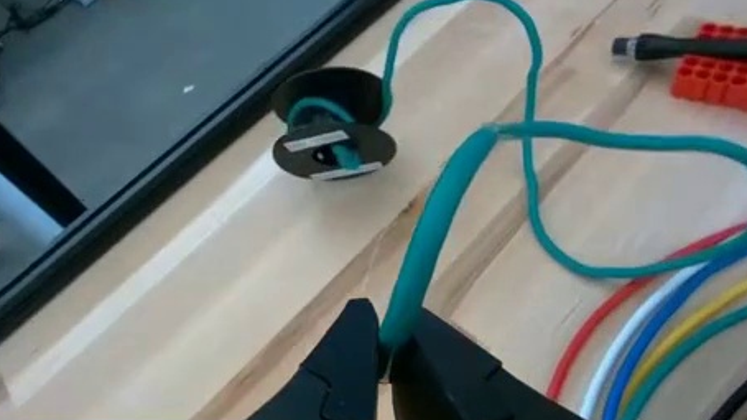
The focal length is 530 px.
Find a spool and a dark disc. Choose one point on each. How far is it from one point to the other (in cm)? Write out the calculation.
Spool: pixel (328, 149), depth ≈ 28.6 cm
Dark disc: pixel (343, 84), depth ≈ 28.4 cm
Gap across the image ≈ 3.5 cm
Depth gap = 28.6 − 28.4 = 0.2 cm
Total distance = √(gap across the image² + depth gap²) = √(3.5² + 0.2²) = 3.5 cm
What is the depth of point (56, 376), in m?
0.303
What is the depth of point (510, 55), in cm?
34.4
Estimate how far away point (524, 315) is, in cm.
24.3
